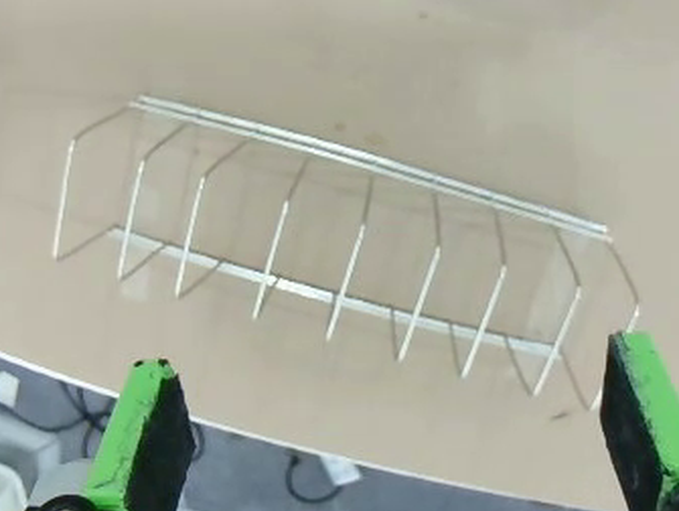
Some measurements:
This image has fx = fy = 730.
What is the depth value of the spot at [637, 63] (millimeters)? 400 mm
What is the depth value of the rack at pixel [339, 246] (millimeters)? 452 mm
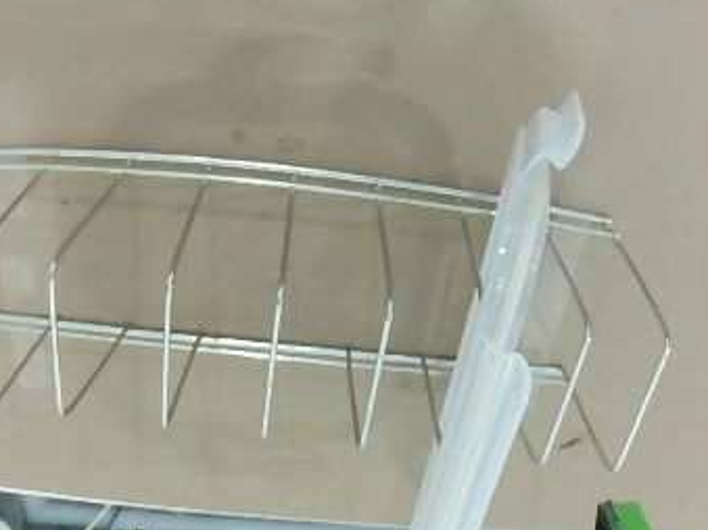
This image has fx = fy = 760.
What is the depth value of the spot at [433, 257] (millimeters)? 354 mm
What is the depth value of the lid at pixel [487, 420] (millimeters)? 204 mm
